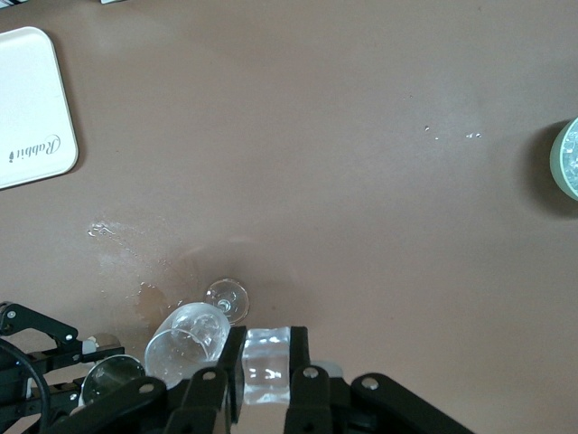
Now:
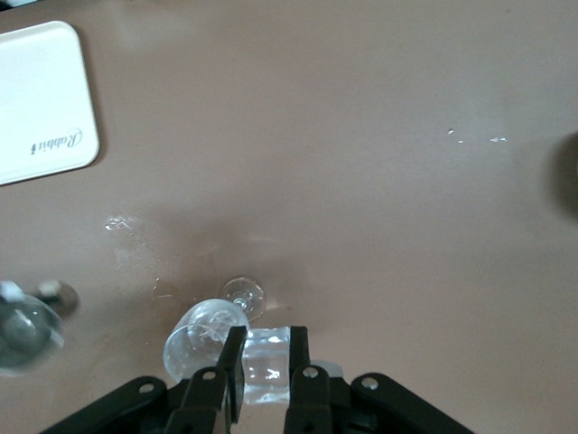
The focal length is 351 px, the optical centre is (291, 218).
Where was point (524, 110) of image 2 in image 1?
[497, 106]
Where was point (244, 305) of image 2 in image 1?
[228, 306]
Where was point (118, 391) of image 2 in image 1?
on the gripper
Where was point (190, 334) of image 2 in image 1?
[173, 337]
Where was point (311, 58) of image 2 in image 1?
[287, 59]
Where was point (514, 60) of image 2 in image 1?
[486, 56]
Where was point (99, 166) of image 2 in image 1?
[79, 173]
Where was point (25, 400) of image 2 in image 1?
hidden
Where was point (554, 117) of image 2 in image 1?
[526, 111]
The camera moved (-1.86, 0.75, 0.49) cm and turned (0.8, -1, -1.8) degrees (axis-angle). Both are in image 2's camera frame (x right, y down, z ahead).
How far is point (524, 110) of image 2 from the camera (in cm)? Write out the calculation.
Match in image 1: (497, 106)
Lens distortion: small
With the camera's turn undone = (497, 106) rotated by (-0.8, 1, 1.8) degrees = (508, 117)
Shift in x = 508 − 524 = -16 px
Pixels from centre = 508 − 291 = 217 px
Depth = (focal length × move right − pixels from centre × move ahead) ÷ shift = (351 × (-1.86) − 217 × 0.49) ÷ (-16) = (-652.86 − 106.33) ÷ (-16) = -759.19 ÷ (-16) = 47.4 cm
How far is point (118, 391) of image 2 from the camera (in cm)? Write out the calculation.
Match in image 1: it moves with the camera, so can't triangulate
Depth by eye ≈ 10.8 cm
